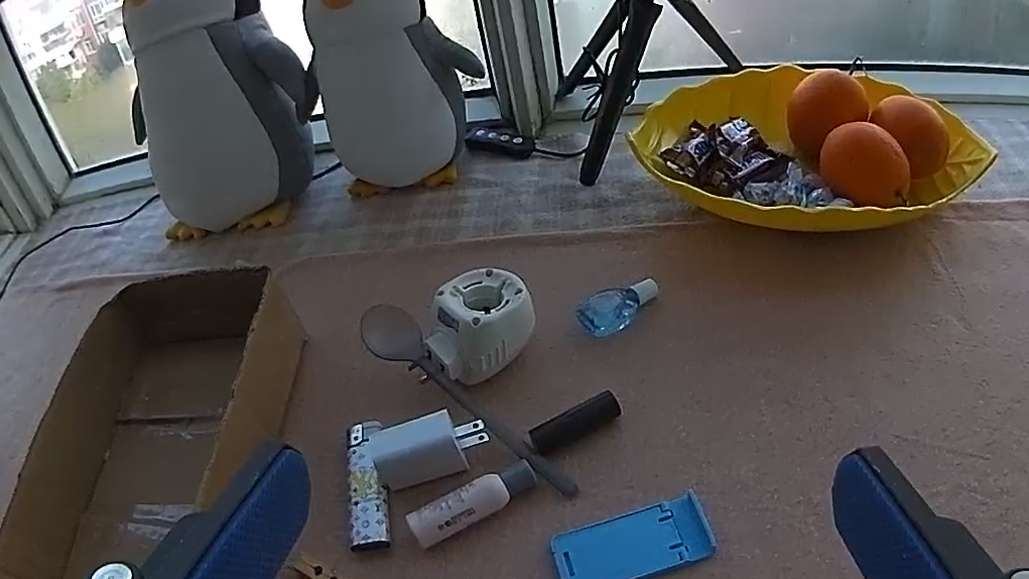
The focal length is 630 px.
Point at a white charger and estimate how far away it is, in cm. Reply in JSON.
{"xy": [417, 450], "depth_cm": 31.1}
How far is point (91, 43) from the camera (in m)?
0.554
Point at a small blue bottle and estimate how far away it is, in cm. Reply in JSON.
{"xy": [610, 311], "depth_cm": 39.2}
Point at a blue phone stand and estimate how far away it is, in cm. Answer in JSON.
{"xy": [632, 544], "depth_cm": 28.8}
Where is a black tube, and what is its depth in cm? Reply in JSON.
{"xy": [573, 419], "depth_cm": 33.6}
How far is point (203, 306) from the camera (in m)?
0.408
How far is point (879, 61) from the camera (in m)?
0.587
